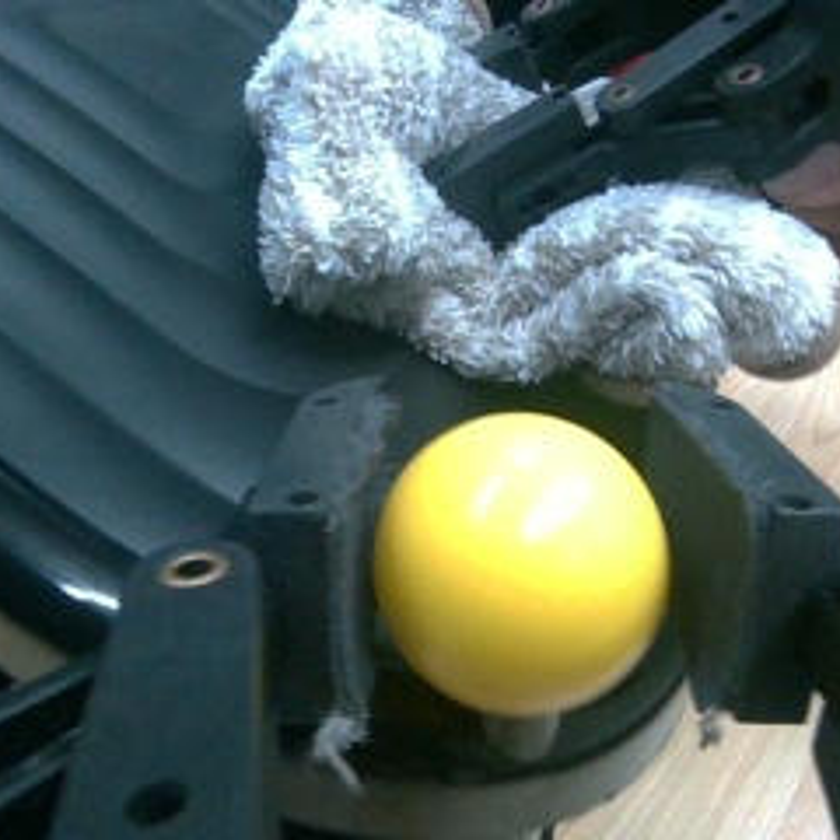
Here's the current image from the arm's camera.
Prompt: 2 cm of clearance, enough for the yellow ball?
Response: no

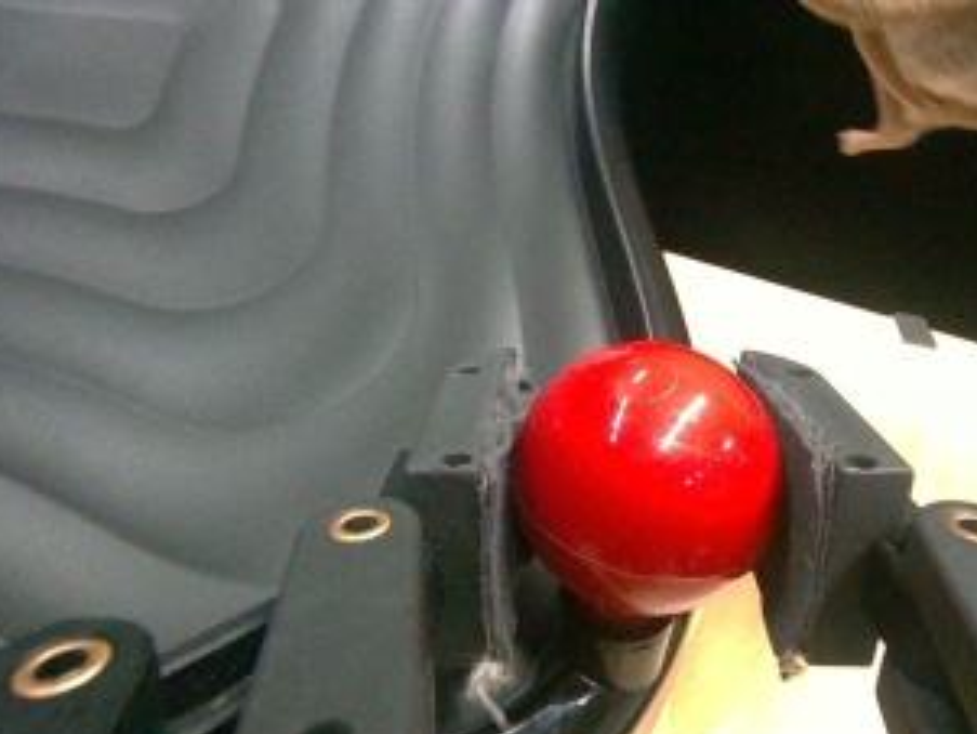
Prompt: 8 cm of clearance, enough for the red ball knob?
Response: yes

